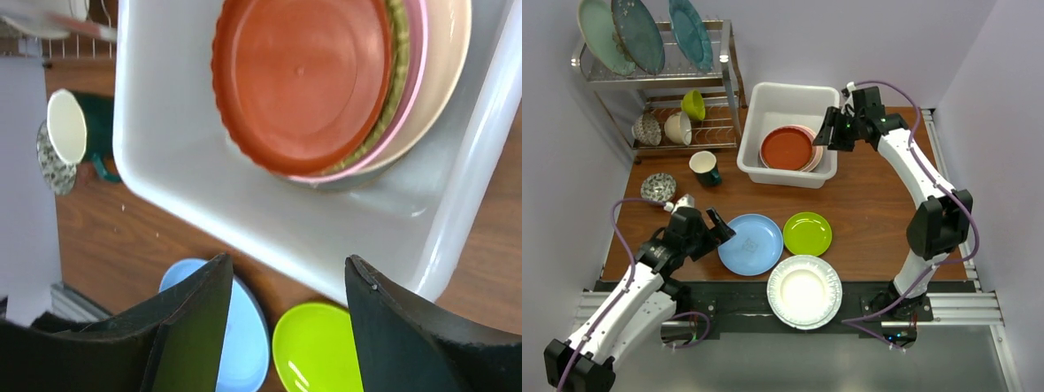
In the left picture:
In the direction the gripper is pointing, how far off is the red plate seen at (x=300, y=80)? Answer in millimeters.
Along where the gripper points, the separation between its tips and the red plate seen at (x=300, y=80) is 193 millimeters.

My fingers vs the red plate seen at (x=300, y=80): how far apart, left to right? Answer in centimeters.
The lateral offset of the red plate seen at (x=300, y=80) from the gripper fingertips is 1.0 centimeters to the right.

